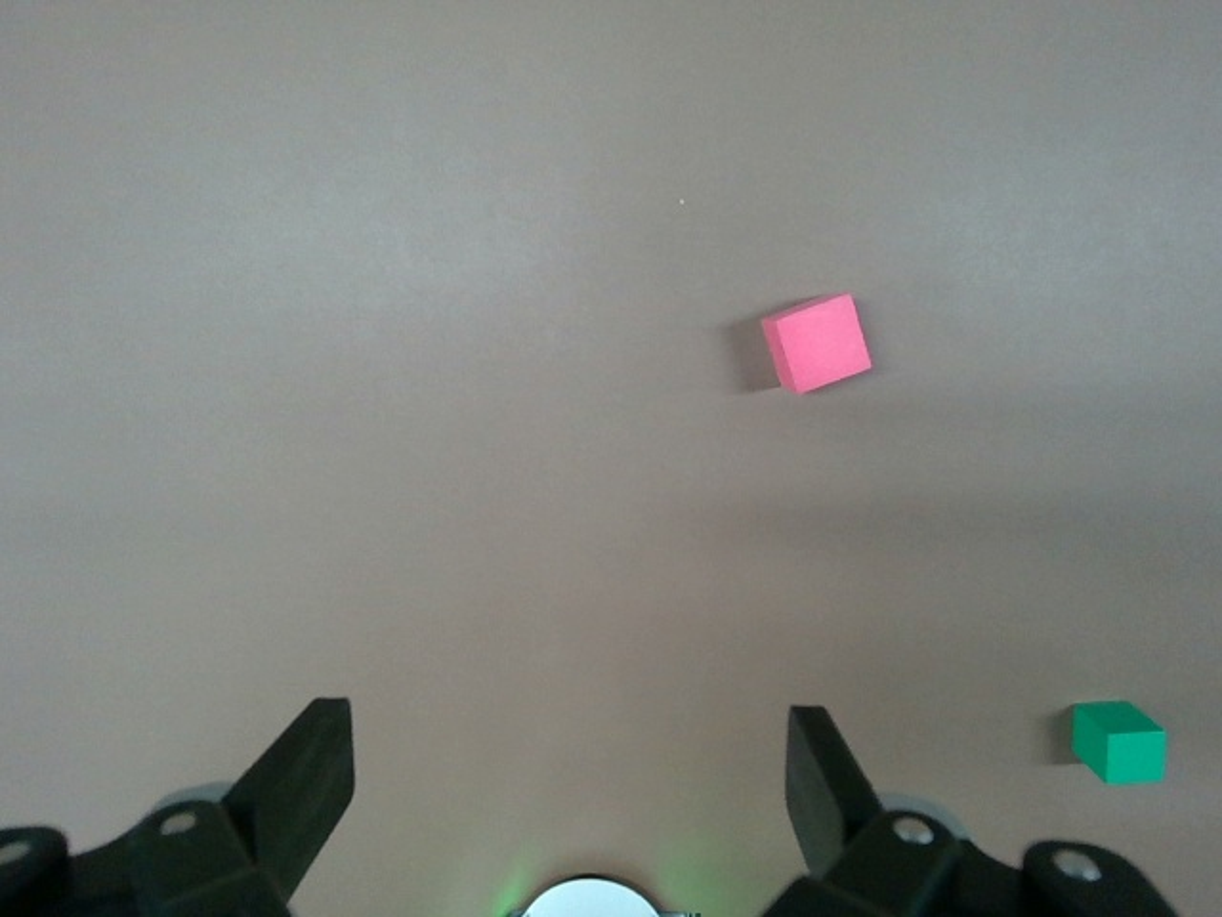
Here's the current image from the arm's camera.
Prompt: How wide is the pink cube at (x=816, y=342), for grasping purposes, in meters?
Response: 0.07 meters

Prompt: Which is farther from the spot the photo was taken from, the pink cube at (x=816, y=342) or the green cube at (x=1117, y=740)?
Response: The green cube

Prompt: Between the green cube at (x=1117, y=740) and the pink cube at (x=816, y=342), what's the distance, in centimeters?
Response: 45 centimeters

